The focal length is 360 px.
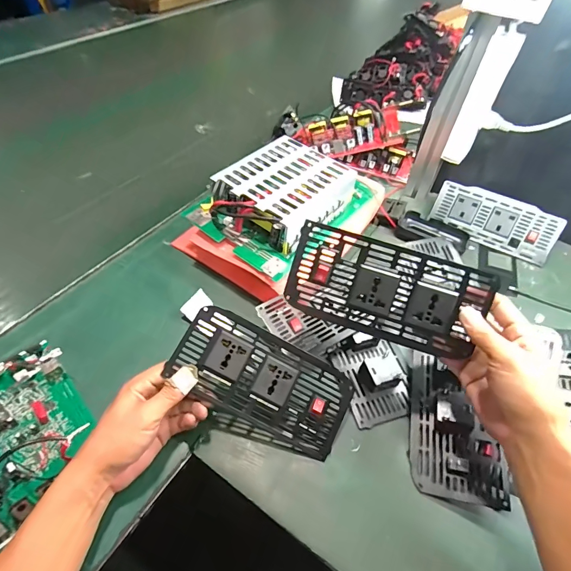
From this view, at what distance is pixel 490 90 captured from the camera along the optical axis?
514 mm

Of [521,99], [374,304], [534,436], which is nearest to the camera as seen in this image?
[534,436]

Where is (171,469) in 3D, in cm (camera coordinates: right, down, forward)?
(-11.8, 18.9, 37.3)

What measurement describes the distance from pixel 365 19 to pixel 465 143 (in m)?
2.31

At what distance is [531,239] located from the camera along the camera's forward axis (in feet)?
1.88

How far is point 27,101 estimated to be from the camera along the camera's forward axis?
3.864ft

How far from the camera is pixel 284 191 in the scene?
0.49m

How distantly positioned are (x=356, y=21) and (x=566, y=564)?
9.405ft

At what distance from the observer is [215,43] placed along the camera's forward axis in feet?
5.56

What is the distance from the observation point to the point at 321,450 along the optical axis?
0.38 meters

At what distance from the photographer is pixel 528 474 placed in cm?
28.1

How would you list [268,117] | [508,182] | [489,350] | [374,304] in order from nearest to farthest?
[489,350]
[374,304]
[508,182]
[268,117]

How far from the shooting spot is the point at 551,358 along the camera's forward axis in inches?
16.11

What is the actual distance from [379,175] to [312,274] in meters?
0.44

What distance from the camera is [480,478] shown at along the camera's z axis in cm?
35.9

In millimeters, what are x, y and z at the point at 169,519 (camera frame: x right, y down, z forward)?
(-224, 449, 697)

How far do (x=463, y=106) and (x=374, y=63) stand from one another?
487 millimetres

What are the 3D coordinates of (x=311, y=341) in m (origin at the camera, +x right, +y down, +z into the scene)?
(0.032, 0.069, 0.443)

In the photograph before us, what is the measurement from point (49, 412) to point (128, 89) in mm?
1603

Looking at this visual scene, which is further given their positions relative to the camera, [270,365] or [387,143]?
[387,143]

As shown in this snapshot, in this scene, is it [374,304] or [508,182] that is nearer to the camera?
[374,304]

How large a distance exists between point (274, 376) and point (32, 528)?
232 mm

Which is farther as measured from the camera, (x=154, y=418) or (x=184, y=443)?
(x=184, y=443)
